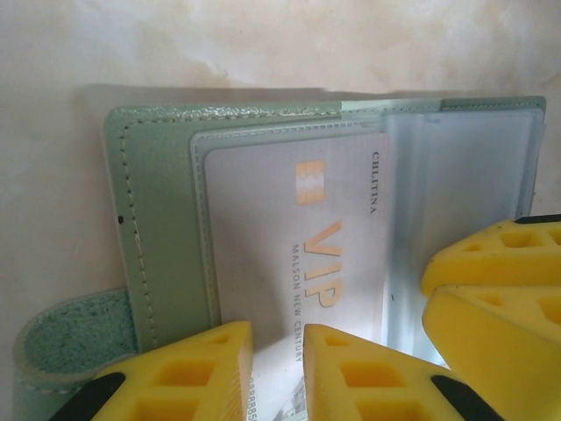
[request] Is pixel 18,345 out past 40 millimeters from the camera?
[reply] Yep.
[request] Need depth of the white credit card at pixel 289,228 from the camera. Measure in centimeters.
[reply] I'd say 8.9 centimeters.
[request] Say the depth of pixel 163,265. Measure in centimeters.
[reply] Close to 7.8 centimeters.
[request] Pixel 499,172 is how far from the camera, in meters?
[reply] Somewhere near 0.122 meters.
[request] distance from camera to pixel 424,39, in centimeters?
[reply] That's 10.7 centimeters.
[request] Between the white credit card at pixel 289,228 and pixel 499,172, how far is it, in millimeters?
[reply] Approximately 85 millimeters.
